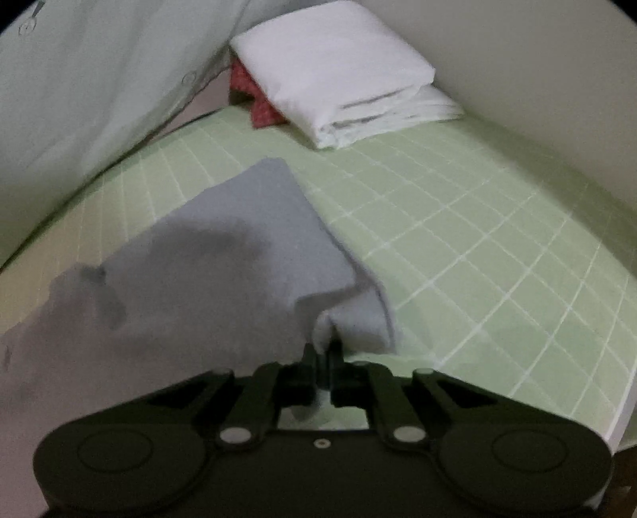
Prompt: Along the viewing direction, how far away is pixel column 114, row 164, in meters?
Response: I'd say 0.394 m.

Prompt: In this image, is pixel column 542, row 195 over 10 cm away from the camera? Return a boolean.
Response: True

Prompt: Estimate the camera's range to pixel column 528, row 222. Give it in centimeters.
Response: Pixel column 528, row 222 sits about 22.6 cm away.

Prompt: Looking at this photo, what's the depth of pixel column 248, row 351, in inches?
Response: Pixel column 248, row 351 sits about 6.4 in away.

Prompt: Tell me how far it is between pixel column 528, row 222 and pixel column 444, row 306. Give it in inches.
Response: It comes to 5.4 in.

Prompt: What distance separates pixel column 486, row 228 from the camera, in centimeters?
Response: Maybe 22.5 cm.

